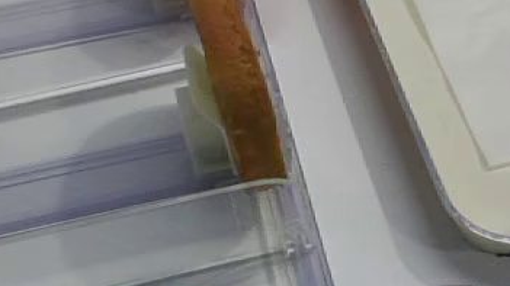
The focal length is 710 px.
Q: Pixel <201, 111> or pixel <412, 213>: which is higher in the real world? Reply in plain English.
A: Pixel <201, 111> is higher.
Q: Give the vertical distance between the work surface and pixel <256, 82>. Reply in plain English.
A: It's 0.09 m up.
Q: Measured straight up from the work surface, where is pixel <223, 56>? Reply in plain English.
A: It's 0.09 m up.
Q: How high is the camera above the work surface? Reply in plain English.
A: It's 0.28 m up.
